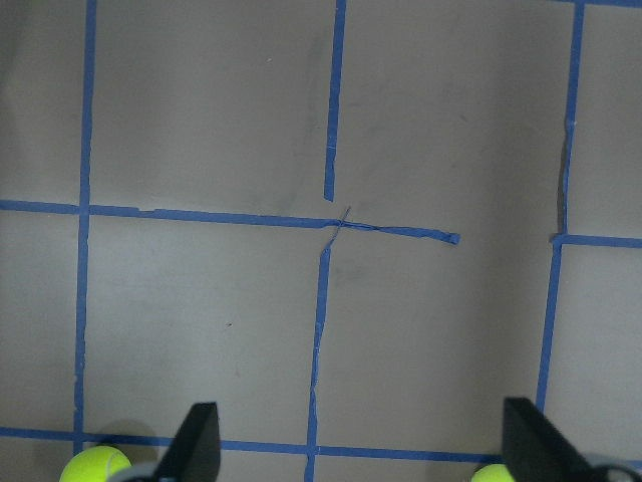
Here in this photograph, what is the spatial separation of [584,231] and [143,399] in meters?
0.482

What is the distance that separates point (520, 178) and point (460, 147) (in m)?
0.068

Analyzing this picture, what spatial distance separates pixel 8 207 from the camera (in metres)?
0.463

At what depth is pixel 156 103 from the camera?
0.458m

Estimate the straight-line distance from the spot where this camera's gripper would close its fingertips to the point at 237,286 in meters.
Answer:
0.327

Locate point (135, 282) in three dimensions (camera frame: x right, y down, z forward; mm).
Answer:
(-188, 40, 470)

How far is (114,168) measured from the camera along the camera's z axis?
46.2 cm

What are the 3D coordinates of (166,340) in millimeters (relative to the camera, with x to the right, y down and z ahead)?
(-159, 100, 475)

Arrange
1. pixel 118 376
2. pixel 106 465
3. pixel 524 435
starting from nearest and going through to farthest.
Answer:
pixel 524 435 < pixel 106 465 < pixel 118 376

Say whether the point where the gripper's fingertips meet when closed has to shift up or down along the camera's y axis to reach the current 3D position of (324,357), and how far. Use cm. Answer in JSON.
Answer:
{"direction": "down", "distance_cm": 6.0}

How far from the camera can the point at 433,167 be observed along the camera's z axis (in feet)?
1.532

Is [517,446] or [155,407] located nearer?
[517,446]

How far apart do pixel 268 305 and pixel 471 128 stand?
271 millimetres

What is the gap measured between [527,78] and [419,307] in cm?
25.2

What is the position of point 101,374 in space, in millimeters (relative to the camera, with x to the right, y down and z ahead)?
(-226, 134, 476)

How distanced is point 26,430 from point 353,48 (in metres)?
0.511

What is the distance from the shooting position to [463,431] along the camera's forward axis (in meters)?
0.485

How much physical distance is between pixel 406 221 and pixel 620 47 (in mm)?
274

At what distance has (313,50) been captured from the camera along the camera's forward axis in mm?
457

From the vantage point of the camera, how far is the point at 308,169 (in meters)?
0.465

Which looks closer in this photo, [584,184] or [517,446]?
[517,446]

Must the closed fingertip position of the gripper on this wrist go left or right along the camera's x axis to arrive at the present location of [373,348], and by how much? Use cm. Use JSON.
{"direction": "right", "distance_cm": 4.0}

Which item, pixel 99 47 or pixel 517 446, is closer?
pixel 517 446

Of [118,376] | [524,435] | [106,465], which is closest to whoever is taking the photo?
[524,435]

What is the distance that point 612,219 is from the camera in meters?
0.473

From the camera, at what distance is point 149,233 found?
467mm

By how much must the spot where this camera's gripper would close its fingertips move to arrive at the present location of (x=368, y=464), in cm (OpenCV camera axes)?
(3.6, 17.4, 32.6)
